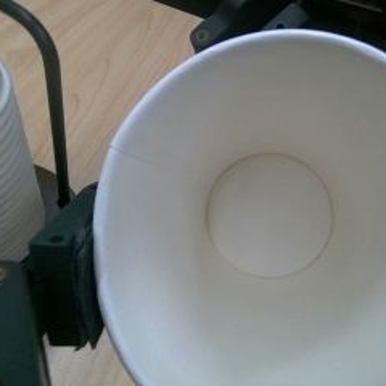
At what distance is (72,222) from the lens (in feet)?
0.24

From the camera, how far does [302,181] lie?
10.2cm

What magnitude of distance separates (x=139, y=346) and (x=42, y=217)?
163 millimetres

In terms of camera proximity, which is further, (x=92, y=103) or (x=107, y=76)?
(x=107, y=76)

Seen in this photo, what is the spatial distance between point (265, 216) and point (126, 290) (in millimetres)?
51

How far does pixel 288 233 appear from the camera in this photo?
0.348ft

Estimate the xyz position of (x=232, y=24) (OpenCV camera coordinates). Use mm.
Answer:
(16, -69, 141)

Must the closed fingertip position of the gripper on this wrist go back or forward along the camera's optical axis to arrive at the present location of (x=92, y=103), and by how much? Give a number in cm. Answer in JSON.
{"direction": "forward", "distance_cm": 20.0}

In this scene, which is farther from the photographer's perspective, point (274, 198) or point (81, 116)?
point (81, 116)

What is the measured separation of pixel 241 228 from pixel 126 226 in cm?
4.5

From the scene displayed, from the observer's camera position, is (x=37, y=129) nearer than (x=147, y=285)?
No

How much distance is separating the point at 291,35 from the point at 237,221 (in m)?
0.06

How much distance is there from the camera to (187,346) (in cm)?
7.6

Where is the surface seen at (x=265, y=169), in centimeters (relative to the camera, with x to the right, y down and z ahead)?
(2.2, -0.7, 10.3)

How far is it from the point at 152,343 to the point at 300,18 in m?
0.12

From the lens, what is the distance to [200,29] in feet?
0.47

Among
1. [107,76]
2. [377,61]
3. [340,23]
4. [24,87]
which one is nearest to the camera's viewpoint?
[377,61]

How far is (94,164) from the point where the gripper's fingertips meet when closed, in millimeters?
185

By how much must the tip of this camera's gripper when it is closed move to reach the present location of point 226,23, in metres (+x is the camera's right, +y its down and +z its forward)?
(-0.005, -0.076, 0.030)

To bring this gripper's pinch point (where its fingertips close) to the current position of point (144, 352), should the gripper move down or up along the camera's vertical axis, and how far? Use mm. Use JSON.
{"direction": "down", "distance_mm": 25}

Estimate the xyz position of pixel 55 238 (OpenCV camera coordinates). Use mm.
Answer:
(-27, 9, 69)

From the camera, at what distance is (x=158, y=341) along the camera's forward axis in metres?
0.07

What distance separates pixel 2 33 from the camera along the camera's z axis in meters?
0.35

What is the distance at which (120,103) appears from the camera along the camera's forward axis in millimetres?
318

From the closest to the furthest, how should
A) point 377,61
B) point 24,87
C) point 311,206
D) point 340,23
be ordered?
point 377,61 < point 311,206 < point 340,23 < point 24,87

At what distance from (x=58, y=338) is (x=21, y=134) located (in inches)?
4.72

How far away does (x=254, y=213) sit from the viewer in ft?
0.35
